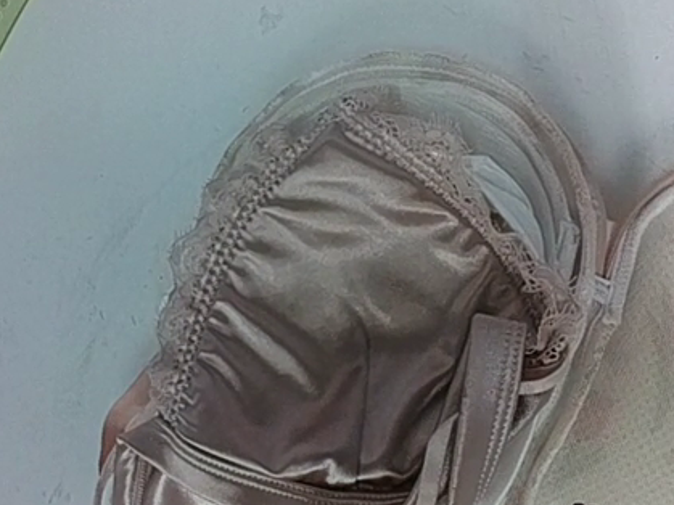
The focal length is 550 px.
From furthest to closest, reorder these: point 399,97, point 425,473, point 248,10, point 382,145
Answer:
point 248,10, point 399,97, point 382,145, point 425,473

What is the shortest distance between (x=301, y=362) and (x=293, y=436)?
0.028 meters

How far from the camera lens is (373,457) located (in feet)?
0.571

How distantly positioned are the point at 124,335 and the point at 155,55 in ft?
0.590

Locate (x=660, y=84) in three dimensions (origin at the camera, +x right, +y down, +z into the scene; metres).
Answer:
(0.137, -0.073, 0.201)

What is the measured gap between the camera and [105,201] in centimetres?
32.2

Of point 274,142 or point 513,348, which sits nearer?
point 513,348

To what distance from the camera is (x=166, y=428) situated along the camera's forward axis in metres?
0.191

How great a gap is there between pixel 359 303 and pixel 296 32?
0.541ft

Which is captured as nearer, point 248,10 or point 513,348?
point 513,348

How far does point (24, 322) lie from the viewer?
336 mm

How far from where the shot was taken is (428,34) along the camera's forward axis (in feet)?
0.828

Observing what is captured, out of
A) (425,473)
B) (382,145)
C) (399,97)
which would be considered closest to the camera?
(425,473)

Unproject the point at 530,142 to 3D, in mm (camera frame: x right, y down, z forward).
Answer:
(70, -41, 191)

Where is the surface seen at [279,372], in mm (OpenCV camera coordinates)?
(-21, 43, 195)

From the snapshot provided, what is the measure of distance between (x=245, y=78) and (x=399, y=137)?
0.141 m

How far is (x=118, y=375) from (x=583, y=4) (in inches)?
12.09

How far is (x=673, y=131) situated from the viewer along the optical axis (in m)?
0.196

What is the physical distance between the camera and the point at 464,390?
0.527 ft

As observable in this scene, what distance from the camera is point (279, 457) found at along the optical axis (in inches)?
6.98

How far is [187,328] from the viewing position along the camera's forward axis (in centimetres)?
20.1

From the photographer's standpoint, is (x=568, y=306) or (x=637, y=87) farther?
(x=637, y=87)

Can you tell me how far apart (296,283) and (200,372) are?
4.8cm
